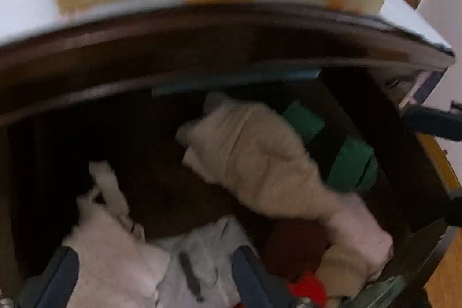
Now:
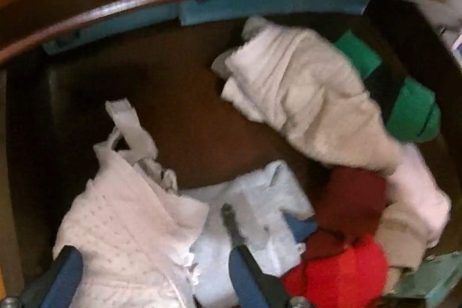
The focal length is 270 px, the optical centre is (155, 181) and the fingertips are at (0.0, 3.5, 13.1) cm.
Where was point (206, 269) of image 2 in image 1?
[167, 305]
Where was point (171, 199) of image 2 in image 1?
[141, 246]
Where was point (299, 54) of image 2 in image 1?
[249, 126]
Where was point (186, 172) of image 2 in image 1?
[151, 227]
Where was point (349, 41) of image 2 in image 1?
[294, 111]
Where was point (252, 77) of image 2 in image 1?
[208, 146]
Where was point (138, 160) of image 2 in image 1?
[114, 214]
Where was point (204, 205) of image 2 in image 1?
[166, 252]
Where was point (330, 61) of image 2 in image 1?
[275, 130]
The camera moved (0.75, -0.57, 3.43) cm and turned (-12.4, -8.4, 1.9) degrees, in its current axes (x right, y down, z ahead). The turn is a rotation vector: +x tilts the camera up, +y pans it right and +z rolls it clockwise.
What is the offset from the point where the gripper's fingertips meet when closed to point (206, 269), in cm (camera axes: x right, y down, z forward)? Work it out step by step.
Match in image 1: (167, 305)
Lens distortion: too large to triangulate
Estimated depth ≈ 14.0 cm
Right of the camera ≈ 2.8 cm
Down from the camera ≈ 4.8 cm
From the fingertips = (right, down, depth) - fingertips = (2.8, 4.8, 14.0) - (0.0, 3.5, 13.1) = (2.8, 1.3, 0.9) cm
If I closed now, would that point be between the fingertips? maybe
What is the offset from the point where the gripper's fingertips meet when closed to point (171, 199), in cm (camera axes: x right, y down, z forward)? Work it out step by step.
Match in image 1: (141, 246)
Lens distortion: too large to triangulate
Estimated depth ≈ 13.7 cm
Right of the camera = (x - centre x) × depth / focal length = (171 - 155) × 13.7 / 270 = 0.8 cm
Down from the camera = (y - centre y) × depth / focal length = (199 - 181) × 13.7 / 270 = 0.9 cm
From the fingertips = (right, down, depth) - fingertips = (0.8, 0.9, 13.7) - (0.0, 3.5, 13.1) = (0.8, -2.6, 0.6) cm
If I closed now, would that point be between the fingertips? no
